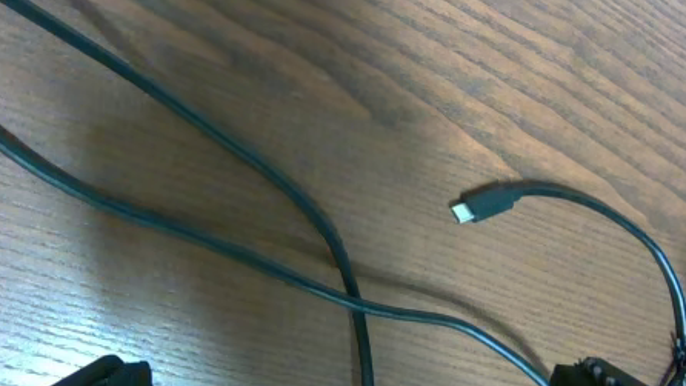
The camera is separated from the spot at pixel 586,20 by 249 mm.
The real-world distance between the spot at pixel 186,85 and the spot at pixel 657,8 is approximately 247 mm.
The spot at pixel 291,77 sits 200 mm from the camera.
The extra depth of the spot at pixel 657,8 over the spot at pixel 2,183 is 99 mm.
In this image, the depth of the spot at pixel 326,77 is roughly 204 mm.
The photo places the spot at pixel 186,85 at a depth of 187 mm.
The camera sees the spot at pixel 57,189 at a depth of 171 mm.
